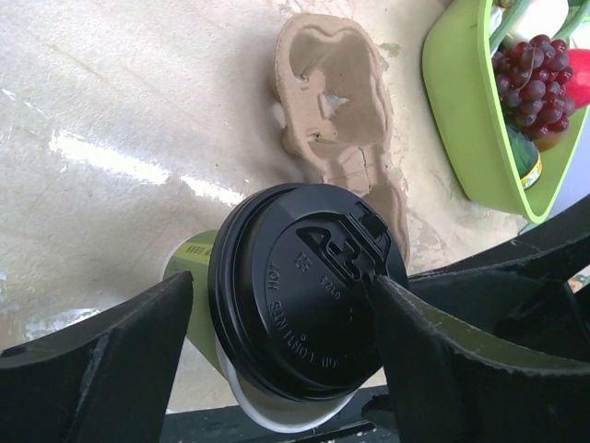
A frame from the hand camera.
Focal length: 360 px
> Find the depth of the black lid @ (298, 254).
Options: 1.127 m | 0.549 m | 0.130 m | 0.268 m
0.130 m
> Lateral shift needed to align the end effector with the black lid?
Right 0.007 m
